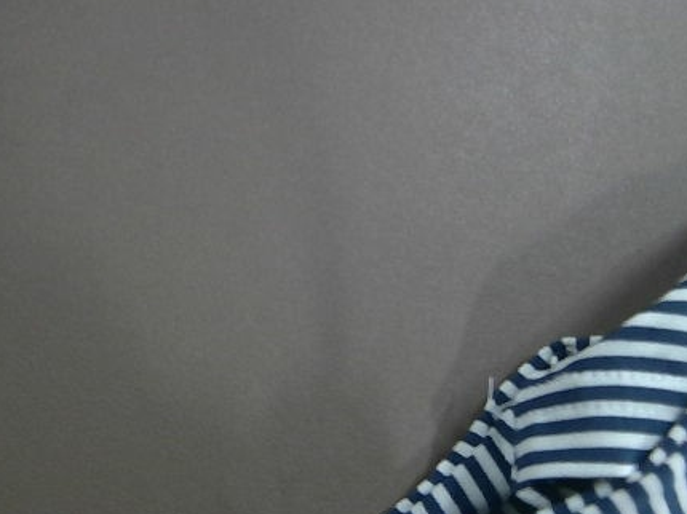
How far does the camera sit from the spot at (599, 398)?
Approx. 17.0cm.

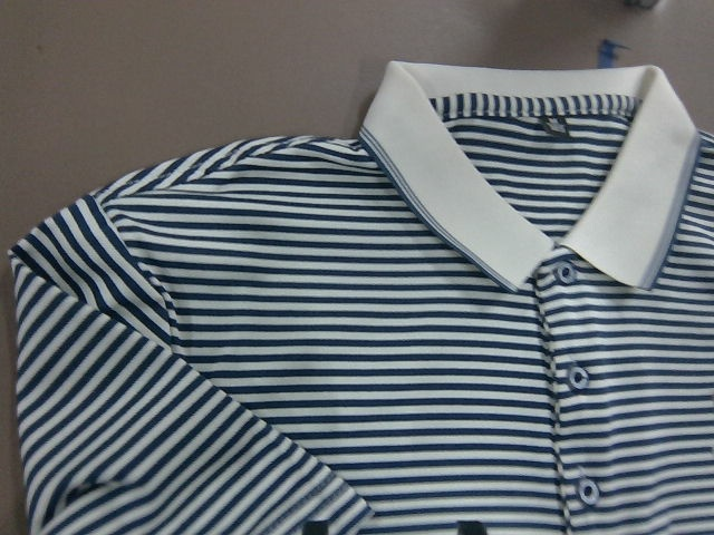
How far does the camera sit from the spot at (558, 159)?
Approx. 33.9cm.

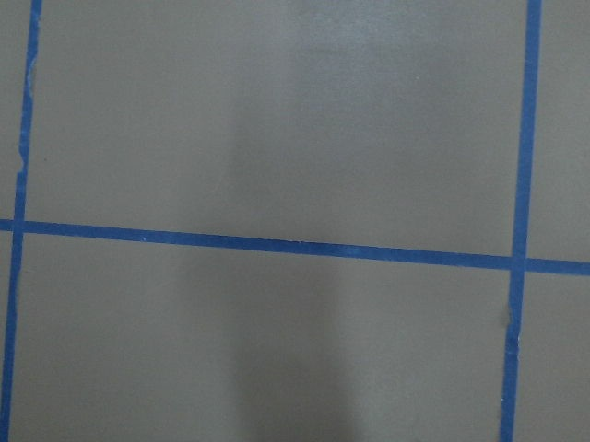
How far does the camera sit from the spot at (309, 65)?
Approx. 33.5cm.

